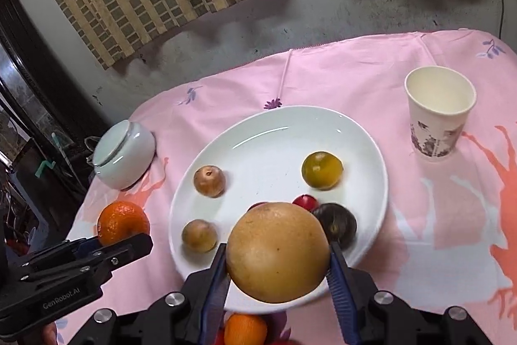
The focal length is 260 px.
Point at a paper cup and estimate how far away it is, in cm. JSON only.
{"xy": [442, 97], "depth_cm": 21.8}
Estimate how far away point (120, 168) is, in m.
0.39
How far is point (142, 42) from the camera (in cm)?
80.2
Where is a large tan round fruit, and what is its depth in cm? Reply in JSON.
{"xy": [278, 252], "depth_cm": 9.7}
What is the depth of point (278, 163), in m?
0.32
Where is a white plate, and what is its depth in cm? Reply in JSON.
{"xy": [261, 154], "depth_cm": 33.7}
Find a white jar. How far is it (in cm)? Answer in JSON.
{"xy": [124, 152], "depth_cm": 39.0}
